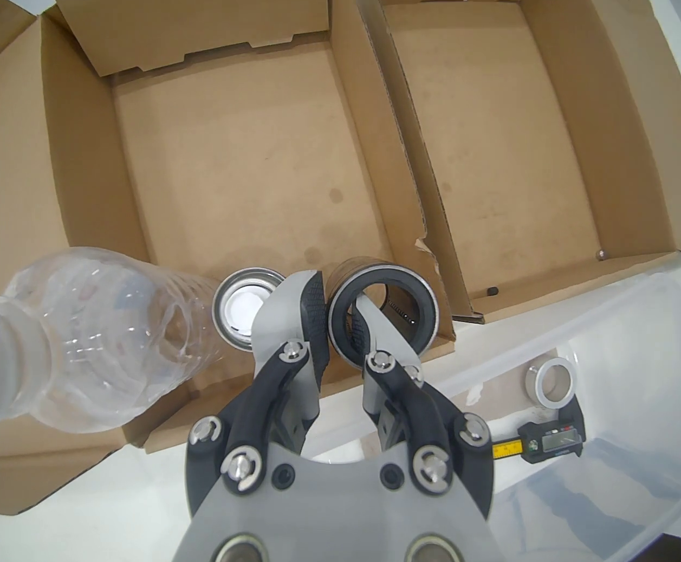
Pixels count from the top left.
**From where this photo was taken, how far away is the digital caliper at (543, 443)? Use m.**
0.226 m.

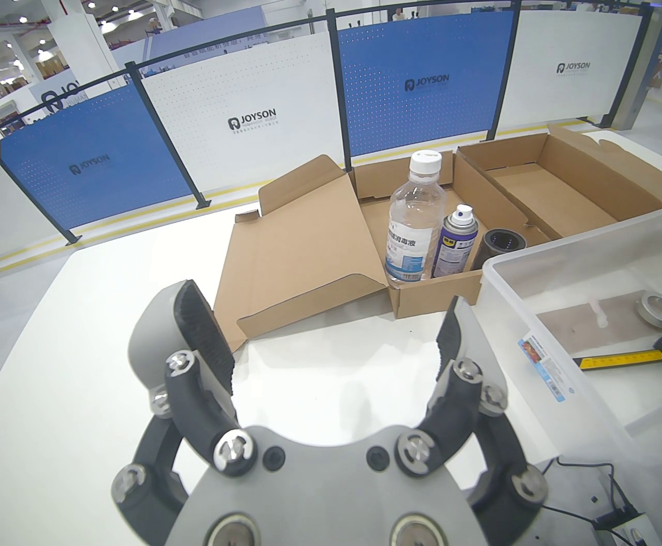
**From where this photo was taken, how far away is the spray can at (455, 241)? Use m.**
0.305 m.

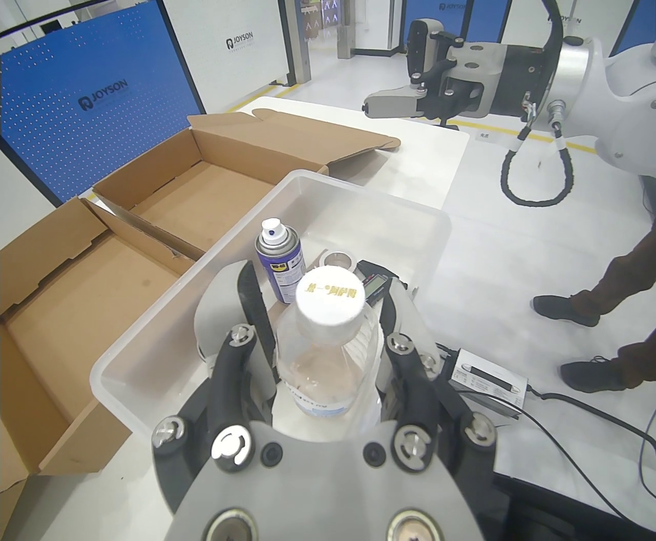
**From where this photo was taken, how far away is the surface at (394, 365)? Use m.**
0.085 m.

